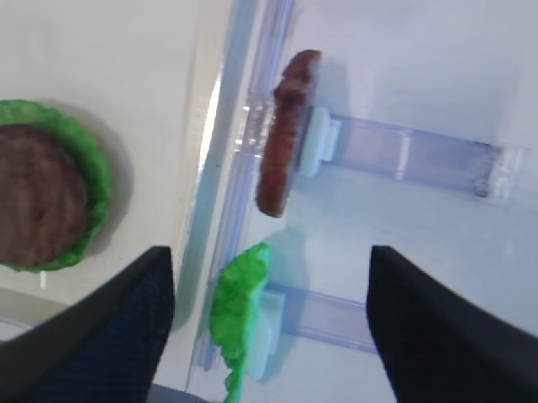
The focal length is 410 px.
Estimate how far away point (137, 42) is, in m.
0.278
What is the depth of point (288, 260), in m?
0.292
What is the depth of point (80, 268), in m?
0.309
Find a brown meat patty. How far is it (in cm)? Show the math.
Pixel: (44, 203)
Edge pixels: (44, 131), (44, 263)
Size in the image = 263 − 131 = 132 px
True size ≈ 8.4 cm
Depth = focal length × true size ÷ size in the image = 410 × 8.4 ÷ 132 = 26.1 cm
